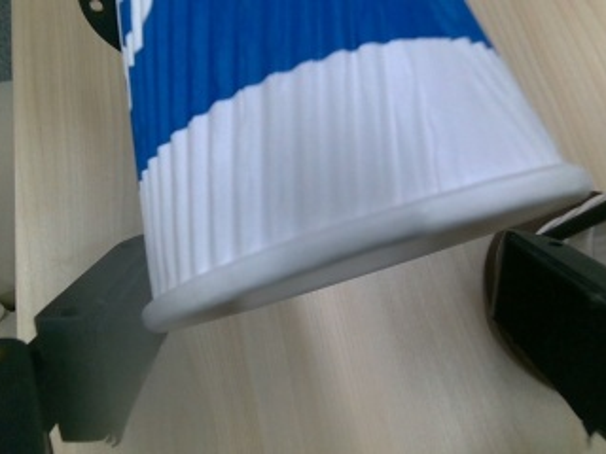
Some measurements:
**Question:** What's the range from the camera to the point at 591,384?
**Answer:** 7.2 cm

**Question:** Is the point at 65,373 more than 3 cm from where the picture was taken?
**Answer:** yes

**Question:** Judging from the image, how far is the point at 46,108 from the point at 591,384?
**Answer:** 27.3 cm

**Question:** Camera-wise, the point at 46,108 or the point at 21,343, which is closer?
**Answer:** the point at 21,343

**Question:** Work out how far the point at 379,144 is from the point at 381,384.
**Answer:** 16.9 cm

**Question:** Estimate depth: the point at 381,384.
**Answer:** 19.6 cm

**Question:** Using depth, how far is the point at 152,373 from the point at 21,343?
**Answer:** 13.8 cm

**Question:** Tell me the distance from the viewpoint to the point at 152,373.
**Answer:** 19.3 cm

